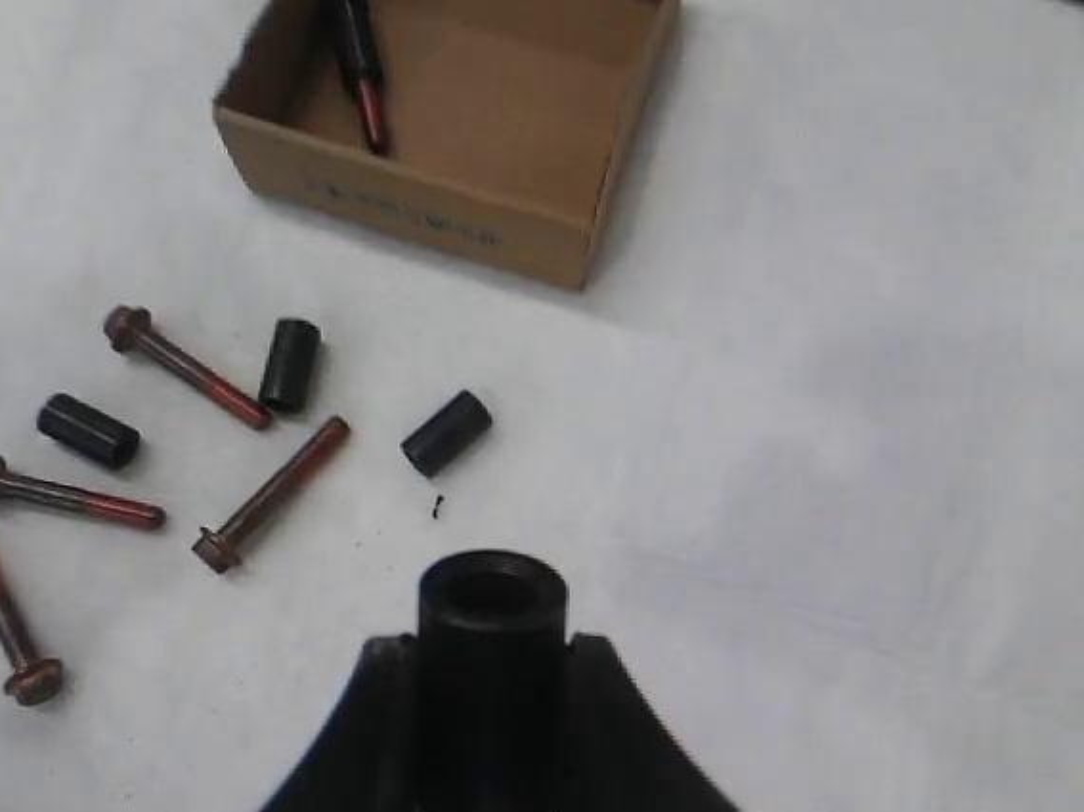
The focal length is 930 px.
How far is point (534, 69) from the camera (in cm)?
39.4
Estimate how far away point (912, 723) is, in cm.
33.6
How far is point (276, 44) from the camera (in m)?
0.37
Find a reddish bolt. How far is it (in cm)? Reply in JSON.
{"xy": [37, 679], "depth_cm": 32.1}
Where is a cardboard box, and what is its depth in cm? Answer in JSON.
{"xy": [517, 96], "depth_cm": 39.1}
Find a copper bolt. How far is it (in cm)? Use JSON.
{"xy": [130, 325], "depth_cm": 35.5}
